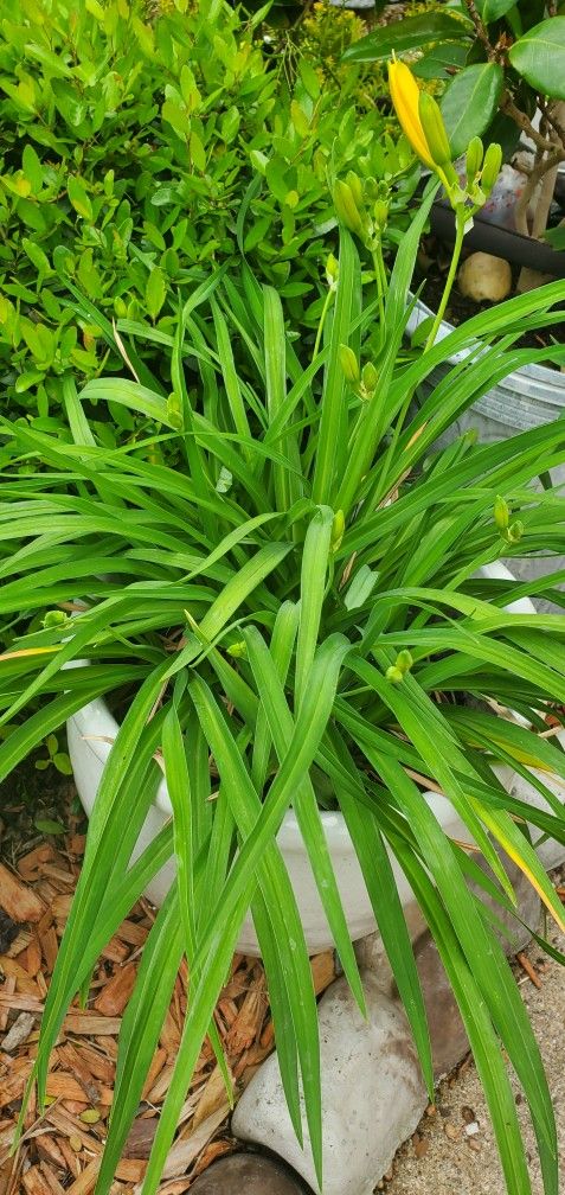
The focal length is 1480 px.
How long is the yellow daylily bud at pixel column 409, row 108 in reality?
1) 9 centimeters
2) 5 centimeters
1)
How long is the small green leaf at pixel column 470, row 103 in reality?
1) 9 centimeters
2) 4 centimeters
1)
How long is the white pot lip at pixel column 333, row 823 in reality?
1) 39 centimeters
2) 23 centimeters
1)
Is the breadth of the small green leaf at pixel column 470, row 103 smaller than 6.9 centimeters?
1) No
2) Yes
2)
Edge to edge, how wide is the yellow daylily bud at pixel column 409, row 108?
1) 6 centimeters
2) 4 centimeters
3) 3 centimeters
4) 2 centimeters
4)
